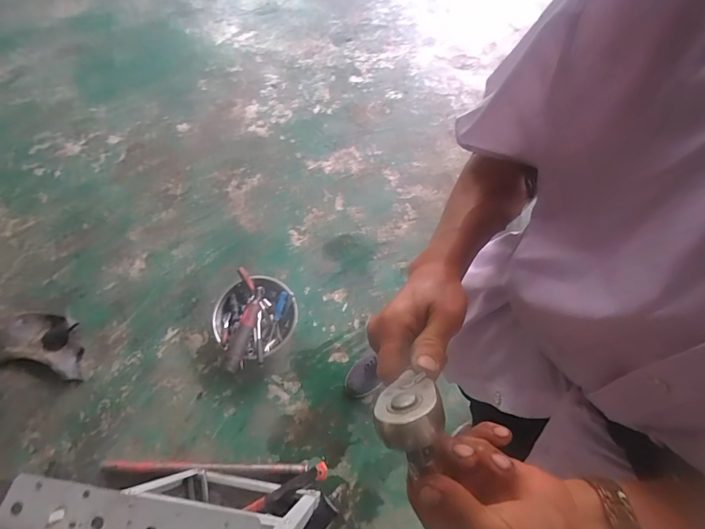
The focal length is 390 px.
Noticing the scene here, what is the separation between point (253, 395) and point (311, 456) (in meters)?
0.26

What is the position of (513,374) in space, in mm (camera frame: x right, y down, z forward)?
(175, 119, 427)

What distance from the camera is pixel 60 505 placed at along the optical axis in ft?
1.69

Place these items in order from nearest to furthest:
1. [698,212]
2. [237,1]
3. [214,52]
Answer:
1. [698,212]
2. [214,52]
3. [237,1]

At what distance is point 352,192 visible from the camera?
1567 mm

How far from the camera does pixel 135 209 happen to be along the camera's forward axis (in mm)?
1508

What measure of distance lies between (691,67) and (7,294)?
1.83 m

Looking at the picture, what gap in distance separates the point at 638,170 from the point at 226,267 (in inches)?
53.10

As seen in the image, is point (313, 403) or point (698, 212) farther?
point (313, 403)

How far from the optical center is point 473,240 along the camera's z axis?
1.242 feet

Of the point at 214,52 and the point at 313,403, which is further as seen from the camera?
the point at 214,52

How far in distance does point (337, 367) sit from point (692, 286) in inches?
45.39

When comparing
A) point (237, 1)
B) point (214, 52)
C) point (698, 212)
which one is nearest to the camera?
point (698, 212)

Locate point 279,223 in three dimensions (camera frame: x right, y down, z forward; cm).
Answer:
(-27.7, -15.7, 150.3)

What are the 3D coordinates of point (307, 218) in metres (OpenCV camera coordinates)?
(-0.173, -0.176, 1.522)

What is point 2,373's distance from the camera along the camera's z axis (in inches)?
48.50

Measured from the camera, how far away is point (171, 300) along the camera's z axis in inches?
56.77

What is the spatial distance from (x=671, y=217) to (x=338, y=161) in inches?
58.96

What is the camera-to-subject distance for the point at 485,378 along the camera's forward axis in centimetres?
46.6

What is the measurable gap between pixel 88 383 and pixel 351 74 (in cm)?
156.0

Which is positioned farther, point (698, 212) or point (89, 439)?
point (89, 439)

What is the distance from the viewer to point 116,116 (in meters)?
1.66

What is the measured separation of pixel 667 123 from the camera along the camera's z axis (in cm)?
21.5
